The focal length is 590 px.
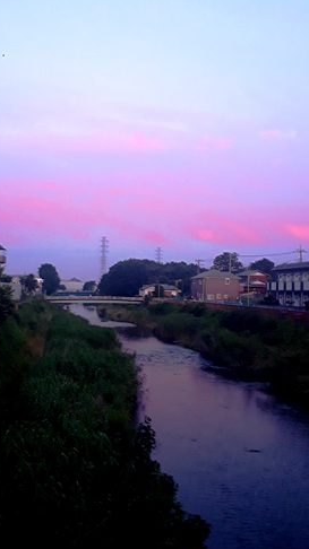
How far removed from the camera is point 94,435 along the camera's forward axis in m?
9.94

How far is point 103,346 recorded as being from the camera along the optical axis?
25.2 meters

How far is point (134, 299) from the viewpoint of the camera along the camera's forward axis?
191 feet

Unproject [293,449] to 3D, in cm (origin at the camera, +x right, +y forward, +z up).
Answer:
(314, 1330, -395)

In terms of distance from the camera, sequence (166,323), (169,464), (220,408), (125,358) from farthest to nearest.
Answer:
(166,323)
(125,358)
(220,408)
(169,464)

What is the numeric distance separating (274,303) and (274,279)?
11.3 metres

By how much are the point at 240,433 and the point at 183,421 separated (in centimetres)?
165

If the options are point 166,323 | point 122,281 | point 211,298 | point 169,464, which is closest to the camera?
point 169,464

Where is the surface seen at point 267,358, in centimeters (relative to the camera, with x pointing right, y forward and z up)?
(454, 2352, -338)

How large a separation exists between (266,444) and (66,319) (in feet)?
79.7

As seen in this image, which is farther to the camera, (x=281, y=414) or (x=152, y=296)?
(x=152, y=296)

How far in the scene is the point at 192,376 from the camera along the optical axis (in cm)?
2303

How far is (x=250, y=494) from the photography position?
10.4 metres

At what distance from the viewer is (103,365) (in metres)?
17.4

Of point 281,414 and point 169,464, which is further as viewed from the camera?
point 281,414

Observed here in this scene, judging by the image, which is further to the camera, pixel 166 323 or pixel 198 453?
pixel 166 323

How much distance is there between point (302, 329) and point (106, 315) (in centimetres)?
4245

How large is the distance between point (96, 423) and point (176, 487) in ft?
6.95

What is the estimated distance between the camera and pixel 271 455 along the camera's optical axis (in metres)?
12.7

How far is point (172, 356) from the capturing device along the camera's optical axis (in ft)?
97.4

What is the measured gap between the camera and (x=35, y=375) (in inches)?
591

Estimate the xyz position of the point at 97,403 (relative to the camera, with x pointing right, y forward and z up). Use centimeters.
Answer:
(-126, 1323, -290)

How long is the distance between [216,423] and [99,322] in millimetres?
39935
